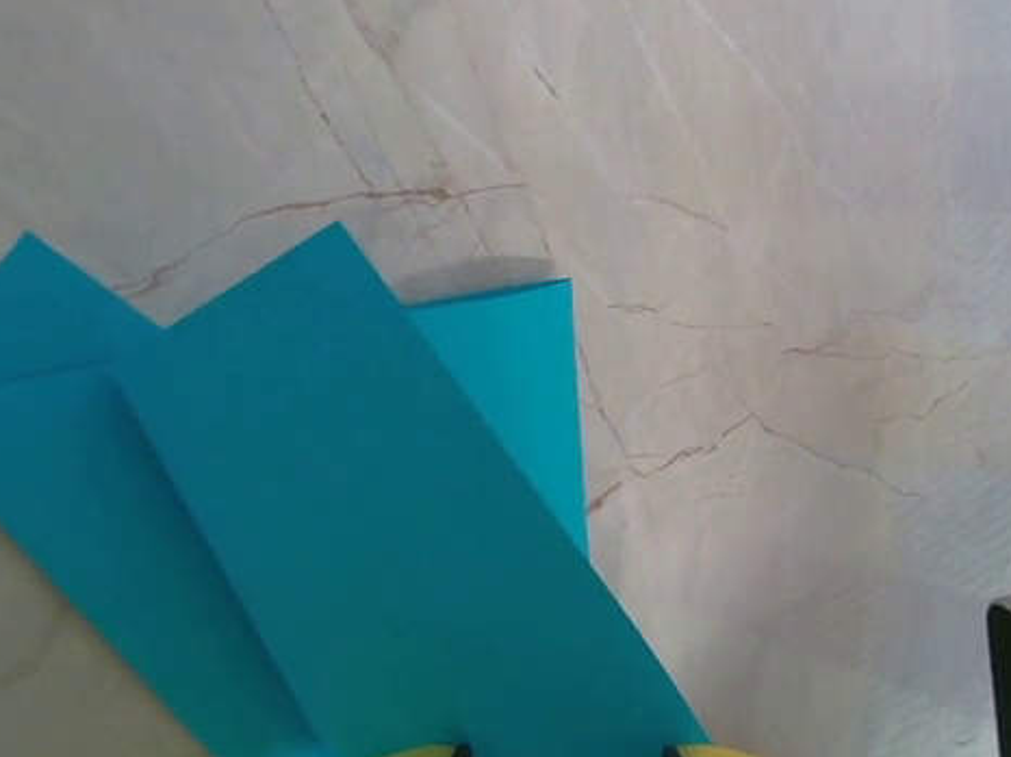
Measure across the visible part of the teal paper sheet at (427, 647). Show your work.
Real size: about 3.3 cm
Endpoints: (311, 719), (580, 555)
Size in the image = sqrt((580 - 311)^2 + (719 - 555)^2) = 315 px
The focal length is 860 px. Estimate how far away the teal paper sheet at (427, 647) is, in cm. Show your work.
Distance from the camera = focal length * real size / size in the image = 860 * 3.3 / 315 = 9.0 cm
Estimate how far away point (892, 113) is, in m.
0.18
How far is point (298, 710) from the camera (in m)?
0.09
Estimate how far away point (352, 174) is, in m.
0.09
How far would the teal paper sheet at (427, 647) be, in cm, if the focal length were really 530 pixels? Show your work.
Distance from the camera = focal length * real size / size in the image = 530 * 3.3 / 315 = 5.6 cm
